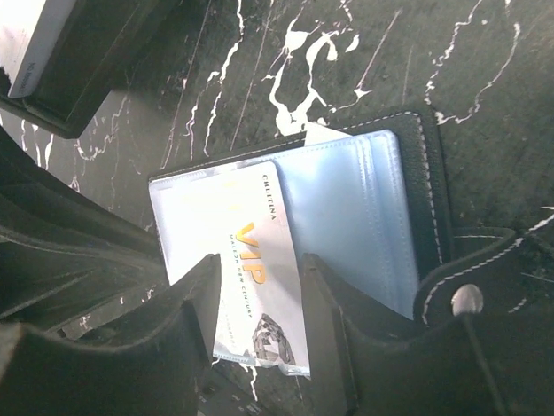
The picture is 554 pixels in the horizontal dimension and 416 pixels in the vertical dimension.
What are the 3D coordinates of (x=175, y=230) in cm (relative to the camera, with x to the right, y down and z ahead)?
(-5.1, 1.1, 19.1)

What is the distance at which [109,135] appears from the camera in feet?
0.78

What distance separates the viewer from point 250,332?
0.571ft

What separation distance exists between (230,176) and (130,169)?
0.322 ft

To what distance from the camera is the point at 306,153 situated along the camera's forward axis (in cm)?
13.8

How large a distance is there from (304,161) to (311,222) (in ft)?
0.07

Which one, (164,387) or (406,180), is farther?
(406,180)

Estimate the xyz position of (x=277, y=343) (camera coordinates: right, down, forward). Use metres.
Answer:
(0.000, 0.059, 0.166)

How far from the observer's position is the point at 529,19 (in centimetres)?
10.0

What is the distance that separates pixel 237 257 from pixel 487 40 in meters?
0.12

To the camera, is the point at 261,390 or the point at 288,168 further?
the point at 261,390

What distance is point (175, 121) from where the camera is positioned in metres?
0.20

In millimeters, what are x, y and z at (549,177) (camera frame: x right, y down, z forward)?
(73, -8, 105)

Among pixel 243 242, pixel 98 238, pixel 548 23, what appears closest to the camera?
pixel 548 23

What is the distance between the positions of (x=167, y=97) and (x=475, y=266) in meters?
0.16

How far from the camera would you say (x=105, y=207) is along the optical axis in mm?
261

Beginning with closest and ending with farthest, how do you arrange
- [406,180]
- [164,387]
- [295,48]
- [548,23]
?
[164,387], [548,23], [406,180], [295,48]

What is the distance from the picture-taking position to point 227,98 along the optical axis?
0.560 feet

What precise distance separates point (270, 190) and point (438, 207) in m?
0.06

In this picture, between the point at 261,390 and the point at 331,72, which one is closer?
the point at 331,72

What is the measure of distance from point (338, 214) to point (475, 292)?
0.05m

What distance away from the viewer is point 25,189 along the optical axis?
17.2 centimetres

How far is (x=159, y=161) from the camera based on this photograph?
211 millimetres
